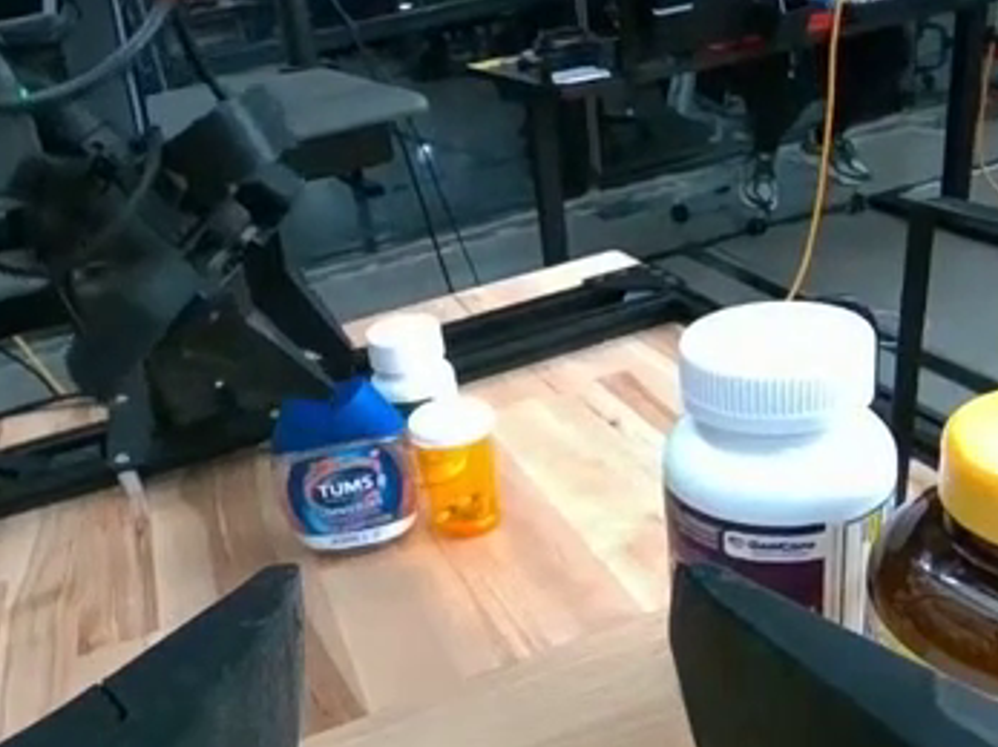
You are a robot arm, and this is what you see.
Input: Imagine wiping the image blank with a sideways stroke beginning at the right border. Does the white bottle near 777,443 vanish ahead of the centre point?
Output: Yes
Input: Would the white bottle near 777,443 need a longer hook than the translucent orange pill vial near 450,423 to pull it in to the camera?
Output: No
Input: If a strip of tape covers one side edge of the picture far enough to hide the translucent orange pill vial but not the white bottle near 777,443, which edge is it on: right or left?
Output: Left
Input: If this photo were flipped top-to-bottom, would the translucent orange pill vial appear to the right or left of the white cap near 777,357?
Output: Left
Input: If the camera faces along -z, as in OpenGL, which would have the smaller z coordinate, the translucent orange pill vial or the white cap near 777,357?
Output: The translucent orange pill vial
